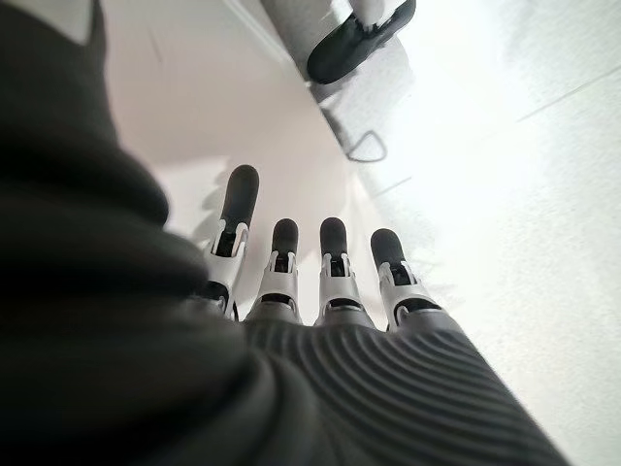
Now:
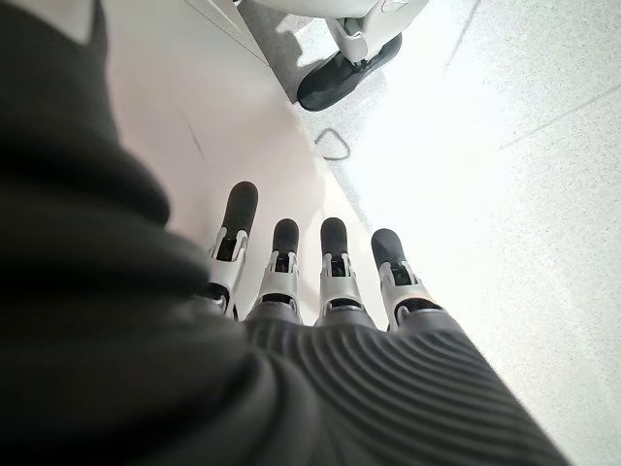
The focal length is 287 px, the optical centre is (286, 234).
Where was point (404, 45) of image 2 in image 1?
[418, 7]
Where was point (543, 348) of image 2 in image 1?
[566, 338]
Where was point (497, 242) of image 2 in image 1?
[517, 220]
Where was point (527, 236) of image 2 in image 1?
[551, 214]
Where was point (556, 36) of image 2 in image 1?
out of view
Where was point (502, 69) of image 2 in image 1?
[525, 31]
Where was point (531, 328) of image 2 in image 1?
[553, 316]
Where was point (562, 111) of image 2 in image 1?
[591, 76]
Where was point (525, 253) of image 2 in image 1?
[549, 234]
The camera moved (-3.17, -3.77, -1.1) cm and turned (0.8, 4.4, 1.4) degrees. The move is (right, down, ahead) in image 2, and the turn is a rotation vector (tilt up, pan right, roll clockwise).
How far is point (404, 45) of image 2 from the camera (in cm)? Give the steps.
Same point in image 1: (418, 7)
Lens distortion: small
Corrected for the turn = (418, 7) rotated by (-0.8, -4.4, -1.4) degrees = (386, 17)
Parallax in y = 17 − 45 = -28 px
Pixels from centre = 17 − 234 = -217 px
Depth = (focal length × move down − pixels from centre × move ahead) ÷ parallax = (287 × (-3.77) − (-217) × (-1.1)) ÷ (-28) = (-1081.99 − 238.7) ÷ (-28) = -1320.69 ÷ (-28) = 47.2 cm
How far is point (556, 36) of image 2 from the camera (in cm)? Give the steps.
Same point in image 1: out of view, so can't triangulate
Depth by eye ≈ 42.1 cm
